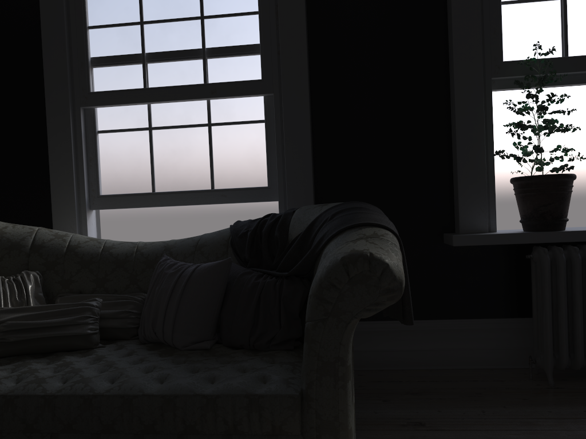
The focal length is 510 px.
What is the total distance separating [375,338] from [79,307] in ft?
6.25

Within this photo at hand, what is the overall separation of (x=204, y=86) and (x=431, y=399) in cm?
245

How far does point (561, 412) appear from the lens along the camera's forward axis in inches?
103

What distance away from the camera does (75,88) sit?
3.54m

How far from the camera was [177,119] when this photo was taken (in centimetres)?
355

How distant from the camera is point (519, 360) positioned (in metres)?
3.35

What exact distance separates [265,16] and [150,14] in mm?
812

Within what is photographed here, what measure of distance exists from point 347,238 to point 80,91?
2448 millimetres

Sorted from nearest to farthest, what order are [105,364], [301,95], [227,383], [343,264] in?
[343,264] < [227,383] < [105,364] < [301,95]

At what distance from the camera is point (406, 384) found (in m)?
3.13

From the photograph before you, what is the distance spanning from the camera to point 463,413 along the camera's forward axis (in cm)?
266

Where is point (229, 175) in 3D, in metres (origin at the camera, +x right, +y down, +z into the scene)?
(-0.44, -0.38, 3.53)

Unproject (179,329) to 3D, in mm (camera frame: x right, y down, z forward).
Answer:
(-548, 485, 2460)

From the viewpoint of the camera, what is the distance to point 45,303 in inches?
112

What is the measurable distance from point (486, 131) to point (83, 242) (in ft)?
8.61

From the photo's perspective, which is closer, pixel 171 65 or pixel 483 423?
pixel 483 423

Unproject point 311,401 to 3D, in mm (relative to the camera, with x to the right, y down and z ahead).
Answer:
(68, 631, 1860)

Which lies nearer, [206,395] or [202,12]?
[206,395]

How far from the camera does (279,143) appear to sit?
3.40m

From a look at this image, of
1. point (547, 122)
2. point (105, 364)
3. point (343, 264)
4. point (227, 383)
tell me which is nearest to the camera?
point (343, 264)

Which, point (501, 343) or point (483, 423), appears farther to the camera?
point (501, 343)

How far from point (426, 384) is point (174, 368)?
168 centimetres

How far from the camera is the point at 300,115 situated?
11.0 ft
